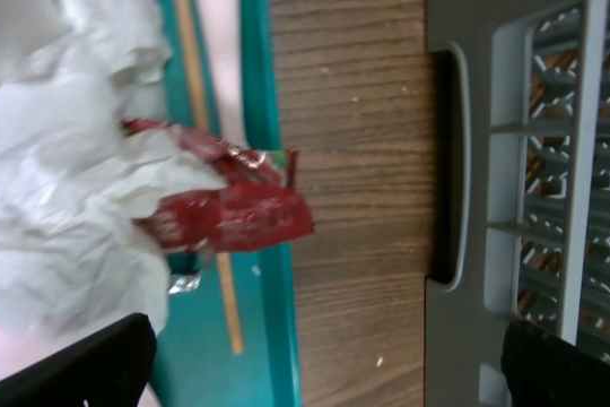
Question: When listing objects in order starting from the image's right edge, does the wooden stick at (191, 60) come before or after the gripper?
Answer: after

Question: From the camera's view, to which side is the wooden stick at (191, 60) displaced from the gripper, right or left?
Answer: left

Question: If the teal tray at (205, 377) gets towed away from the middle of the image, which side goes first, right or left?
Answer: left

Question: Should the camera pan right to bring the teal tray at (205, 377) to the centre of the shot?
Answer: no

